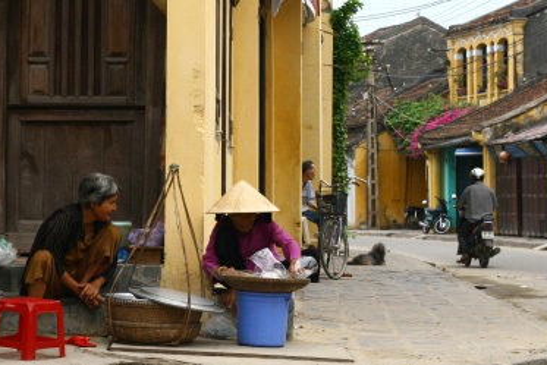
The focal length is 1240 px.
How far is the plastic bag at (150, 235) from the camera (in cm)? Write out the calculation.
Endpoints: (128, 235), (164, 235)
Real size ≈ 24.8 cm
Size in pixels = 164 − 128 = 36 px
Distance = focal length × real size ÷ size in pixels = 1240 × 24.8 ÷ 36 = 854.2 cm
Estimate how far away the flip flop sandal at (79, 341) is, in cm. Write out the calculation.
Endpoints: (65, 340), (96, 344)
Real size ≈ 19.1 cm
Size in pixels = √((96 − 65)² + (344 − 340)²) = 31 px
Distance = focal length × real size ÷ size in pixels = 1240 × 19.1 ÷ 31 = 764.0 cm
